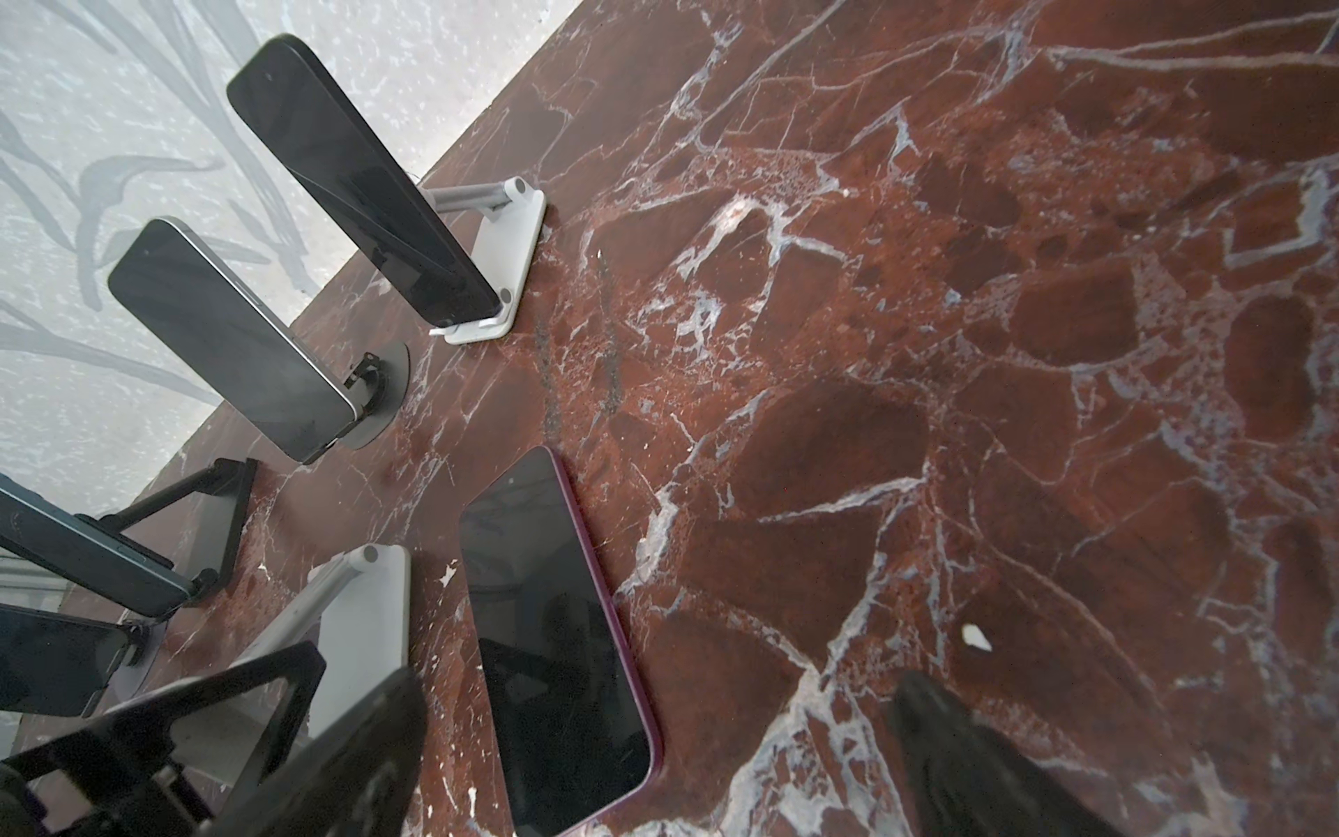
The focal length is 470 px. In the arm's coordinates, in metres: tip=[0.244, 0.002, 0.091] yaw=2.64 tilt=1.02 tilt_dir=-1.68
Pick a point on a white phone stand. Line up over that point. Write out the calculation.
White phone stand: at (364, 616)
Spot straight below the gripper: (779, 678)
Error right in the image ≈ -0.233 m
Error up in the image ≈ 0.027 m
Image right, in the arm's axes = (cos(yaw), sin(yaw)) = (cos(2.64), sin(2.64)) = (-0.877, 0.481)
Image up, in the arm's axes = (-sin(yaw), cos(yaw)) = (-0.481, -0.877)
Move = error right × image right + error up × image up = -0.233 × (-0.877, 0.481) + 0.027 × (-0.481, -0.877) = (0.191, -0.136) m
Target = tip + move = (0.244, 0.002) + (0.191, -0.136) = (0.435, -0.134) m
Distance to move = √(0.191² + (-0.136)²) = 0.234 m
Lined up before the move (within 0.02 m)? 0.234 ≥ 0.02, so no
